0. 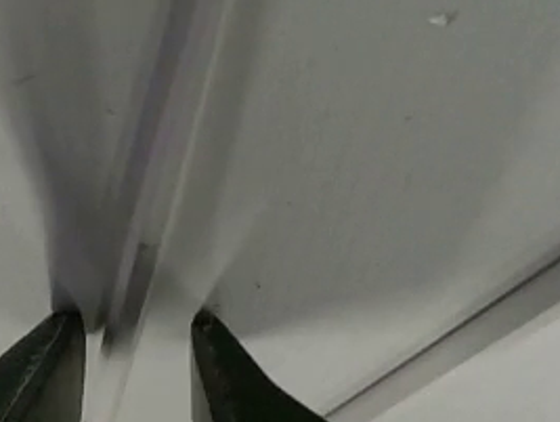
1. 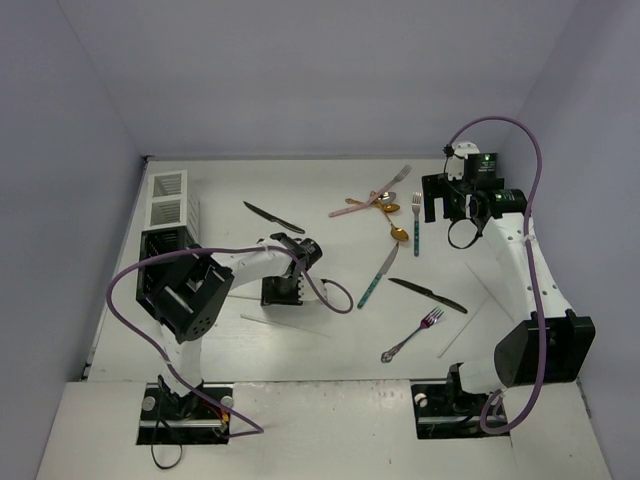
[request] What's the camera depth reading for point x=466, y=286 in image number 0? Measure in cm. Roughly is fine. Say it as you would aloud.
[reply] thirteen centimetres
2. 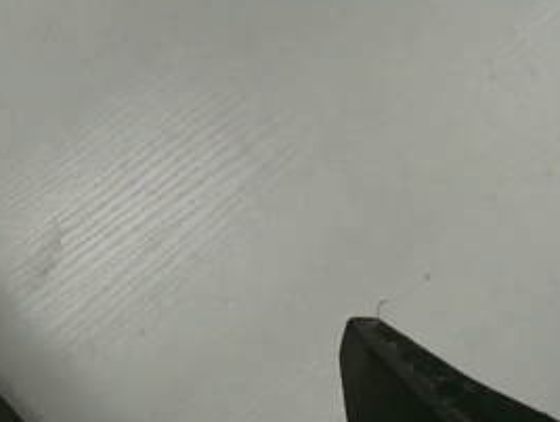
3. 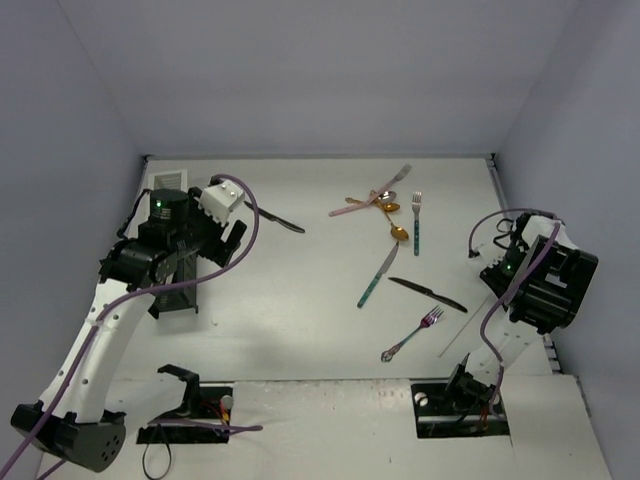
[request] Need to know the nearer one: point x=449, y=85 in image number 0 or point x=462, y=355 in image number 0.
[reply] point x=449, y=85 in image number 0
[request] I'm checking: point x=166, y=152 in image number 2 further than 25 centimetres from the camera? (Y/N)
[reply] Y
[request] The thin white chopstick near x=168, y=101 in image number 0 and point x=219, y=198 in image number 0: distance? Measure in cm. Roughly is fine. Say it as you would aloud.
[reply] two centimetres
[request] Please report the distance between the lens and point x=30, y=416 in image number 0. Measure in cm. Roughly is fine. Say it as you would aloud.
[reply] nine centimetres
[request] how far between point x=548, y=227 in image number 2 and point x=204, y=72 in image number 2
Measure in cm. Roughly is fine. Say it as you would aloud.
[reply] eighteen centimetres
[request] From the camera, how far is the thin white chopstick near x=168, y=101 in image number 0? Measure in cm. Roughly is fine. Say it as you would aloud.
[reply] nine centimetres
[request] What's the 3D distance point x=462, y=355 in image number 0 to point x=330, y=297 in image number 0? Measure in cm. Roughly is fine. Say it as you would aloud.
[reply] four centimetres
